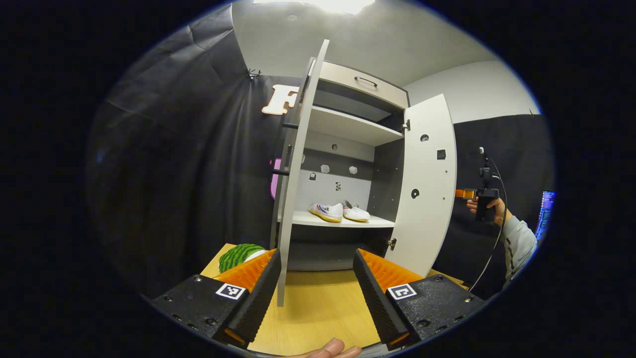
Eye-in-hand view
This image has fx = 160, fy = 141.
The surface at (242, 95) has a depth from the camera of 876 millimetres.
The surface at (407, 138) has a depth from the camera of 622 millimetres.
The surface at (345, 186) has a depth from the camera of 856 millimetres.
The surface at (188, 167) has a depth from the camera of 515 millimetres.
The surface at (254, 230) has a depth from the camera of 926 millimetres.
